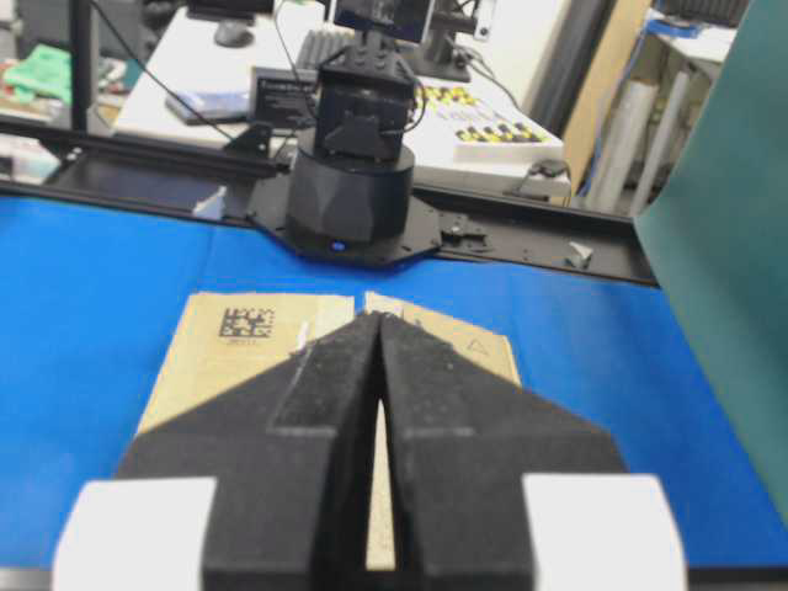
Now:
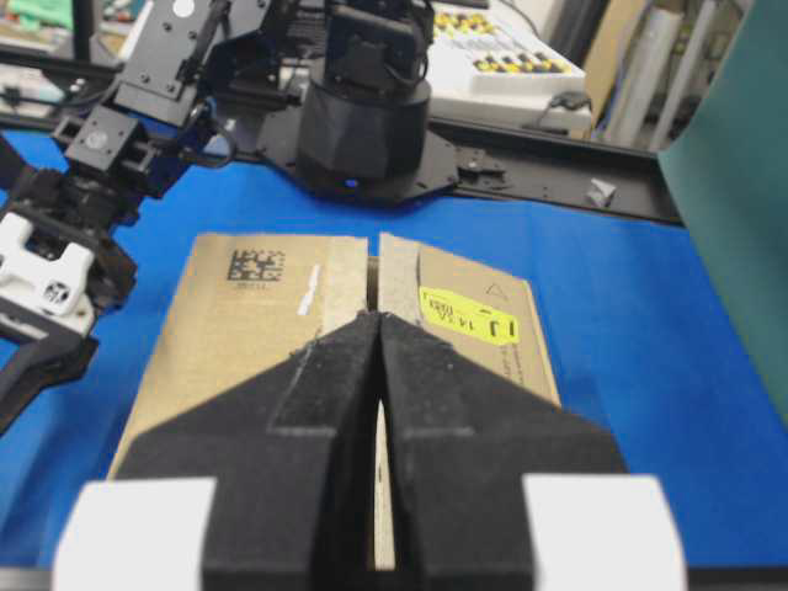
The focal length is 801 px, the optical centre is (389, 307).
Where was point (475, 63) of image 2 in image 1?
[457, 133]
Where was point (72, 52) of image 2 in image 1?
[69, 122]
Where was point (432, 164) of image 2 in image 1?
[416, 228]
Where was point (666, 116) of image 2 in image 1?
[645, 183]
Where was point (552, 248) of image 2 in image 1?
[532, 308]
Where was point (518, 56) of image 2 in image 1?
[499, 126]
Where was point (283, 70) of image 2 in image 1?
[273, 140]
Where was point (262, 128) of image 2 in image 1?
[252, 194]
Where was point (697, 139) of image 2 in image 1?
[670, 204]
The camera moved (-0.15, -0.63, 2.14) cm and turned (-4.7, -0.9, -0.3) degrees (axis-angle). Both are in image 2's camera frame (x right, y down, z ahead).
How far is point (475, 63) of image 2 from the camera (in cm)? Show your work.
In image 1: (457, 133)
Lens distortion: small
With the camera's turn undone = (457, 133) rotated by (4.7, 0.9, 0.3) degrees = (472, 63)
Parallax in x = 472 - 475 = -3 px, too small to triangulate
Estimated depth ≈ 121.6 cm
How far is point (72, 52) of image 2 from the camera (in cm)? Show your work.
In image 1: (69, 122)
Lens distortion: small
With the camera's turn undone = (69, 122) rotated by (4.7, 0.9, 0.3) degrees = (78, 51)
Parallax in x = 78 - 72 = 6 px, too small to triangulate
Estimated depth ≈ 100.1 cm
